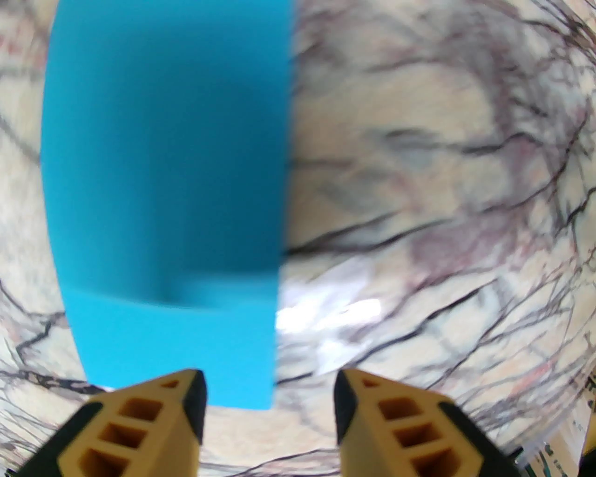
(1) For this image, determine the depth of the spot at pixel (67, 255). Tell me briefly.
Solution: About 4.3 in.
(2) For this image, determine the depth of the spot at pixel (123, 279). Tell me briefly.
Solution: About 4.4 in.
(3) For this image, determine the depth of the spot at pixel (430, 265). Tell me briefly.
Solution: About 4.8 in.
